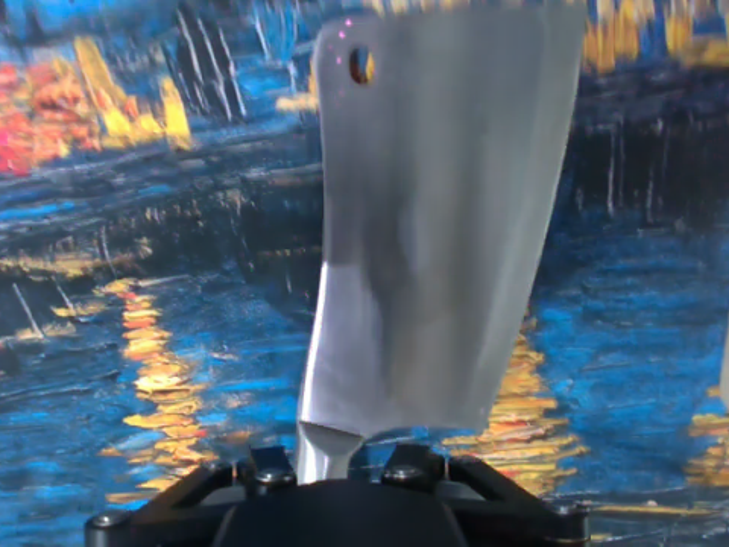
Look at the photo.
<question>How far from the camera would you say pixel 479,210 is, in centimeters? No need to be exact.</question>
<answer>About 25 centimeters</answer>
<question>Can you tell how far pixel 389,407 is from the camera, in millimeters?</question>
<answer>About 288 millimeters</answer>
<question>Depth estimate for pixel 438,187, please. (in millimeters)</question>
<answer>About 242 millimeters</answer>
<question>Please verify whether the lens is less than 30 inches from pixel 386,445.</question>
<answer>Yes</answer>
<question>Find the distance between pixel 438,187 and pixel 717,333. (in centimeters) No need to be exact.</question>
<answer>About 14 centimeters</answer>
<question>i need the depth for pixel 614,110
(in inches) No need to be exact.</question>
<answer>About 9 inches</answer>
